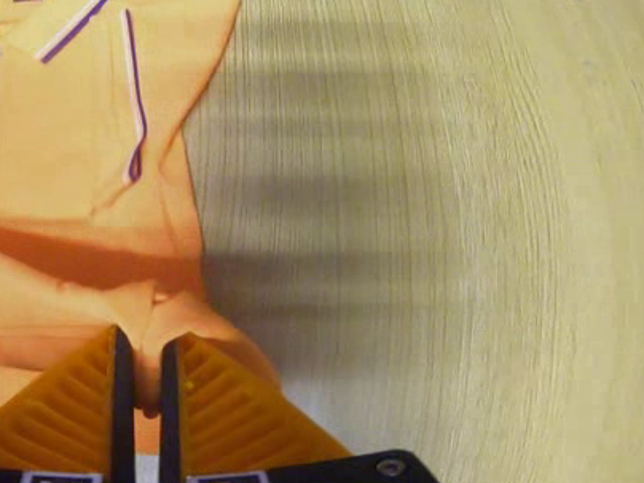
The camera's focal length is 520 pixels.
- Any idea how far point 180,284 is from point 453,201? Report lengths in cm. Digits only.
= 16.8
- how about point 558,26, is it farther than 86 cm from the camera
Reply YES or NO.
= NO
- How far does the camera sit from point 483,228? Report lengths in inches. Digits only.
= 12.0
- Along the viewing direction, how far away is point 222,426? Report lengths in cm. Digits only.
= 10.9
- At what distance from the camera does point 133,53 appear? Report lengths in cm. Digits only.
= 29.6
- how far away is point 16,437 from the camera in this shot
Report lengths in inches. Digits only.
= 3.5
